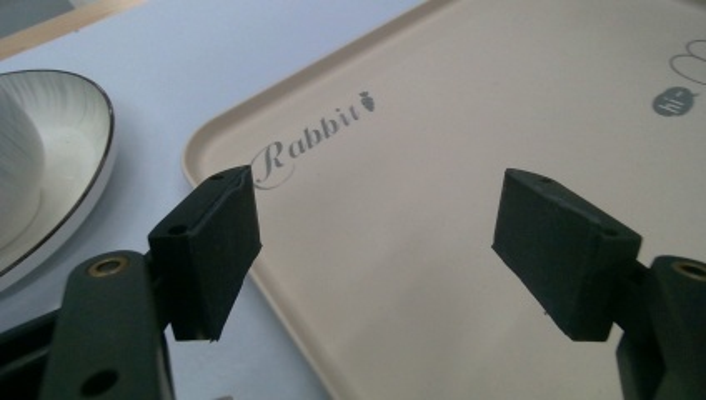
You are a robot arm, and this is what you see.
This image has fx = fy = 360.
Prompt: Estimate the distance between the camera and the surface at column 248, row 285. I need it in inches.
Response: 7.2 inches.

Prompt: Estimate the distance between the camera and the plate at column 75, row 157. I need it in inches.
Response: 9.4 inches.

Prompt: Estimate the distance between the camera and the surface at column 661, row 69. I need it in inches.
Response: 9.6 inches.

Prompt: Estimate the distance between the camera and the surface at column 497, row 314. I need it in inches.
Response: 6.5 inches.

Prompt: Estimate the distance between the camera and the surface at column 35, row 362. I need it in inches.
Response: 2.5 inches.

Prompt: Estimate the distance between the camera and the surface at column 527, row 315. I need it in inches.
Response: 6.4 inches.

